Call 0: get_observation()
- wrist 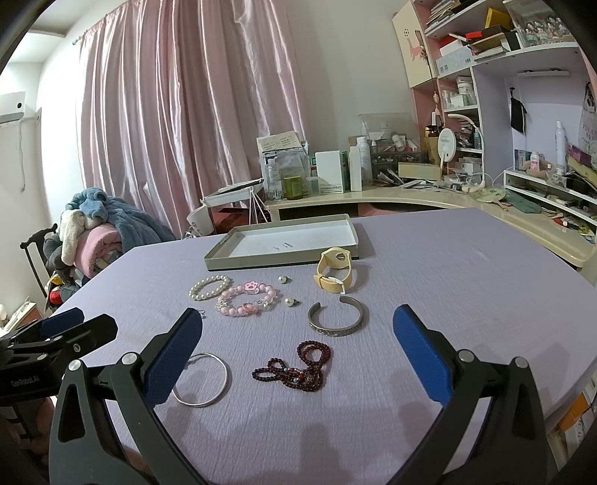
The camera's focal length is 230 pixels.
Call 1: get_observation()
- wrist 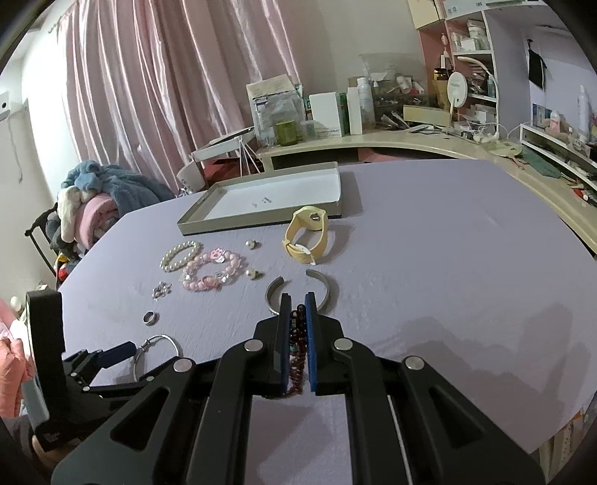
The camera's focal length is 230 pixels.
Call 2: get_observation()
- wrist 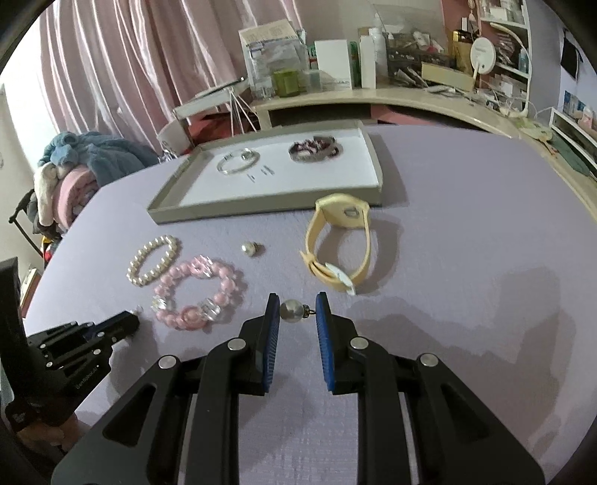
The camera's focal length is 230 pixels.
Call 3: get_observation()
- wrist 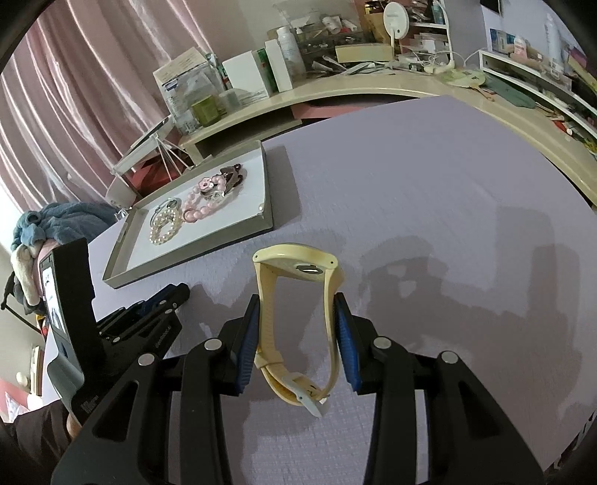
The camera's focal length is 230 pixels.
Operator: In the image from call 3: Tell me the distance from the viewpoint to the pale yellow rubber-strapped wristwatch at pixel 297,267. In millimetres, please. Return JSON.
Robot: {"answer_mm": 117}
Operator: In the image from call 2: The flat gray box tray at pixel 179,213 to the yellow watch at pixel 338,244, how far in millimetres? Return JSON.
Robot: {"answer_mm": 193}
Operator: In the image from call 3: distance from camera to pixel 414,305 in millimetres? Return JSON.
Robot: {"answer_mm": 154}
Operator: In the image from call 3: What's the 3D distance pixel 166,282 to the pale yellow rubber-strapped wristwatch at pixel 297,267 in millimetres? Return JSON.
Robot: {"answer_mm": 213}
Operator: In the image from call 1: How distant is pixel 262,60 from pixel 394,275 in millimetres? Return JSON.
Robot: {"answer_mm": 1188}
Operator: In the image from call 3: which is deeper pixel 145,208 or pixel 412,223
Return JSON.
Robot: {"answer": "pixel 145,208"}
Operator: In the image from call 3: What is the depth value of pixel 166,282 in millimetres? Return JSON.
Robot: {"answer_mm": 250}
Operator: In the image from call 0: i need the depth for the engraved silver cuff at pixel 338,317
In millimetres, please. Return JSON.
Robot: {"answer_mm": 268}
